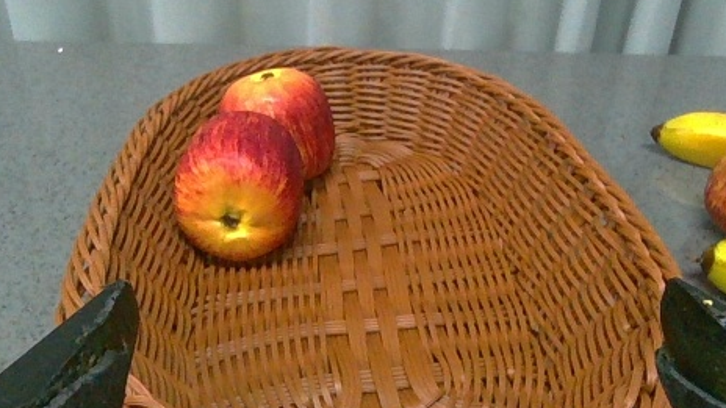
[request] How wide must the gripper open to fit around the red apple at (237, 182) in cm?
[reply] Approx. 6.2 cm
[request] how far apart the red apple at (237, 182) and the basket at (435, 360)
Measure in cm.
[reply] Approx. 11.9 cm
[request] The red apple at (237, 182) — depth in cm?
[reply] Approx. 29.0 cm
